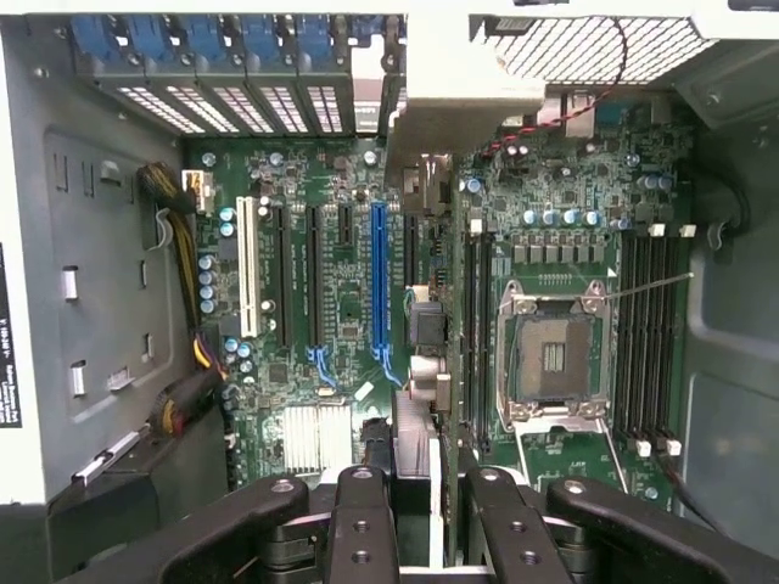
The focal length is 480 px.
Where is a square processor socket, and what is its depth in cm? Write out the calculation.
Position in the image: (553, 358)
Endpoints: (554, 318), (557, 400)
Size in pixels = √((557 - 554)² + (400 - 318)²) = 82 px
Physical size ≈ 5.5 cm
Distance from the camera = focal length × physical size / size in pixels = 480 × 5.5 / 82 = 32.2 cm
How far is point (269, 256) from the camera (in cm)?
30.3
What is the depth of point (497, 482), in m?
0.110
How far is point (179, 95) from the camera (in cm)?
21.1
